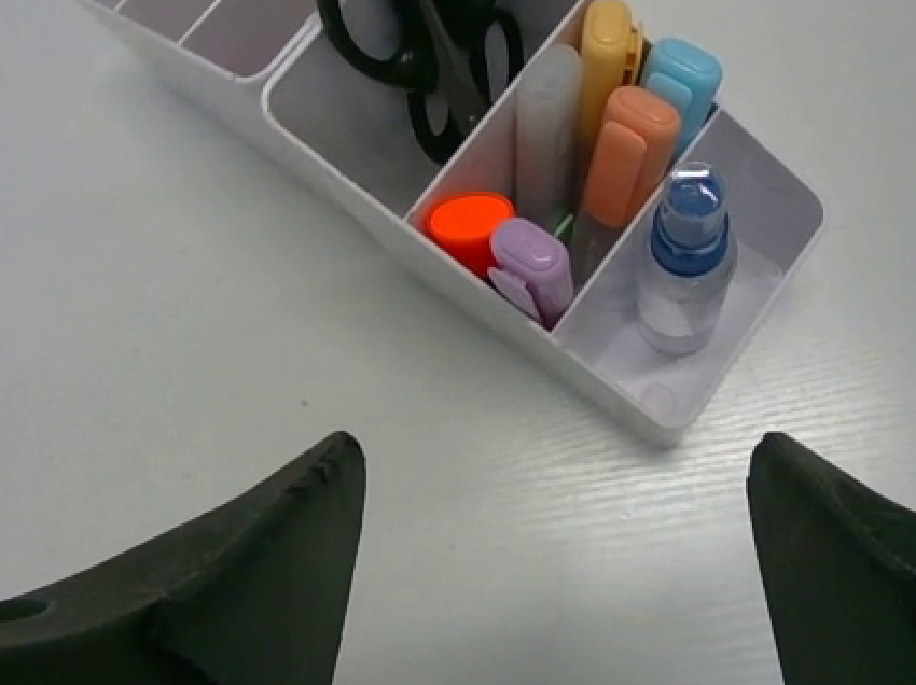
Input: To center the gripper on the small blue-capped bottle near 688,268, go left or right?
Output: right
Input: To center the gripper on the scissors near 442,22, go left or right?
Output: left
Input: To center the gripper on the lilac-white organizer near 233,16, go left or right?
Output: left
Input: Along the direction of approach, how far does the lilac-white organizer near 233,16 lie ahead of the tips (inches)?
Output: 6.7 in
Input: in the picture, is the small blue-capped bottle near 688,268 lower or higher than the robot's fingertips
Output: higher
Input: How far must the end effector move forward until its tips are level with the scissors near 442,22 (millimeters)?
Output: 159 mm
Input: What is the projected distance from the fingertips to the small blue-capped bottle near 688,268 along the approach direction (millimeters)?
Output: 91 mm
